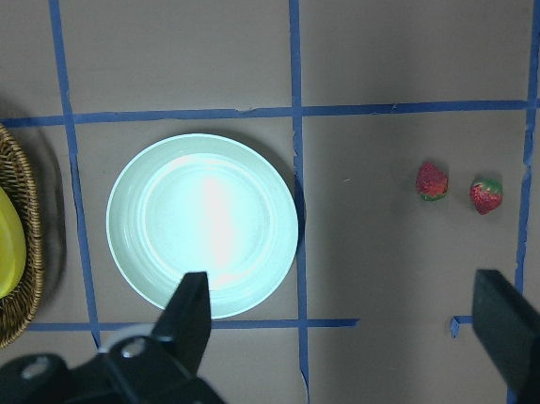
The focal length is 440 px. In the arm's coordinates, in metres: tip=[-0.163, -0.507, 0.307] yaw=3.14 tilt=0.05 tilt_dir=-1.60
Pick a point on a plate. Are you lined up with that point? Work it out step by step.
Plate: pixel (199, 202)
Spot straight below the gripper: (326, 168)
Gap right in the picture ≈ -0.133 m
Gap up in the picture ≈ -0.033 m
Picture right, in the arm's axes = (cos(yaw), sin(yaw)) = (cos(3.14), sin(3.14)) = (-1.000, 0.002)
Picture up, in the arm's axes = (-sin(yaw), cos(yaw)) = (-0.002, -1.000)
Move = gap right × picture right + gap up × picture up = -0.133 × (-1.000, 0.002) + (-0.033) × (-0.002, -1.000) = (0.133, 0.033) m
New position = tip + move = (-0.163, -0.507) + (0.133, 0.033) = (-0.030, -0.474) m
Distance to move = √(0.133² + 0.033²) = 0.137 m
Lined up (within 0.02 m)? 0.137 ≥ 0.02, so no
